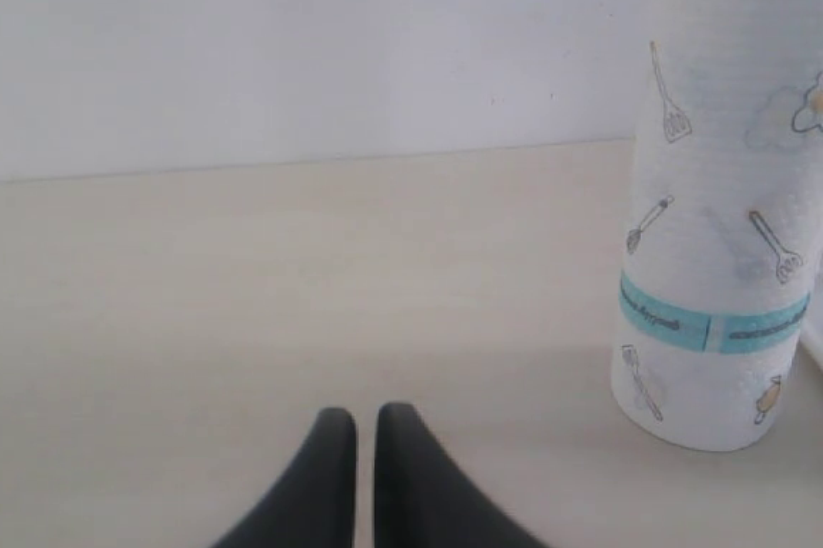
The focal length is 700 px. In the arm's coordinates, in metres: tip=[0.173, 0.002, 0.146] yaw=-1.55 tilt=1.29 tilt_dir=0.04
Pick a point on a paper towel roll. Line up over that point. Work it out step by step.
Paper towel roll: pixel (708, 276)
Going straight down, the gripper lands: below the picture
Offset right in the picture ~ 0.136 m
Offset up in the picture ~ 0.165 m
Picture right, in the arm's axes = (cos(yaw), sin(yaw)) = (cos(-1.55), sin(-1.55)) = (0.021, -1.000)
Picture up, in the arm's axes = (-sin(yaw), cos(yaw)) = (1.000, 0.021)
Move = offset right * picture right + offset up * picture up = 0.136 * (0.021, -1.000) + 0.165 * (1.000, 0.021) = (0.168, -0.133) m
New position = tip + move = (0.173, 0.002) + (0.168, -0.133) = (0.341, -0.131) m
Length of the move = sqrt(0.168**2 + (-0.133)**2) = 0.214 m
Lined up before the move (within 0.02 m)? 0.214 >= 0.02, so no
